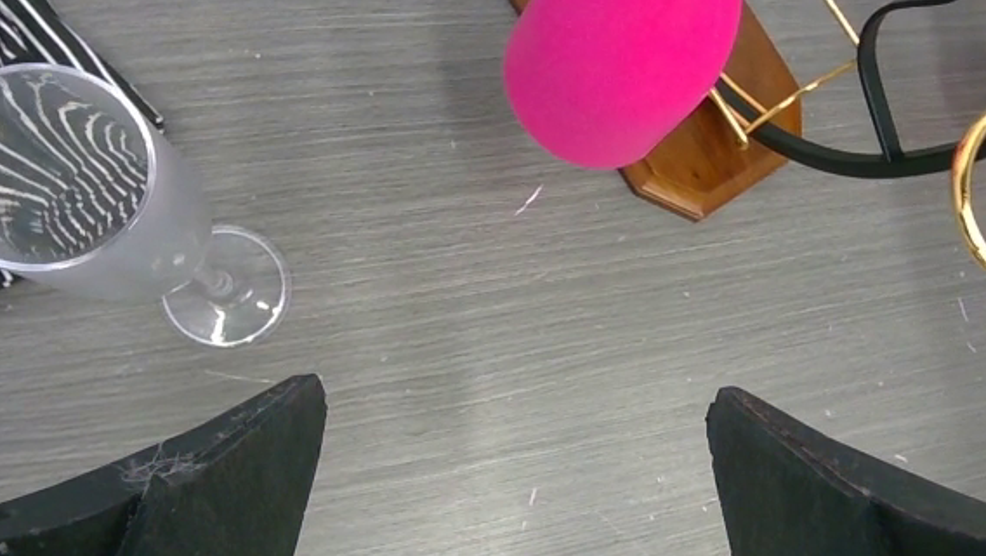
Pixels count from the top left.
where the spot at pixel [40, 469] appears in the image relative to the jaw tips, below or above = below
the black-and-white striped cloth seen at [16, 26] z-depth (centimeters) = 34.5
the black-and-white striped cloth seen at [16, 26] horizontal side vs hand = left
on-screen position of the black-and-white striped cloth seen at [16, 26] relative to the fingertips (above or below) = above
